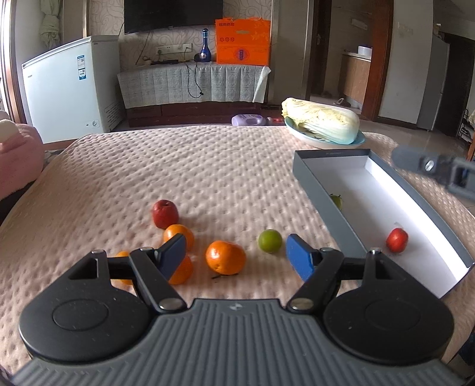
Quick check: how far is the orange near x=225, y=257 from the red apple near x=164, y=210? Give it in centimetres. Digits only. 9.9
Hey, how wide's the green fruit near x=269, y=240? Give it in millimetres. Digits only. 26
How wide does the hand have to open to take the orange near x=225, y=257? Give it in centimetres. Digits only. 4.0
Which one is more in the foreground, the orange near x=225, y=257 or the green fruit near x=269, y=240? orange
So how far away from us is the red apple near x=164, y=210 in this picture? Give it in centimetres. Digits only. 25.1
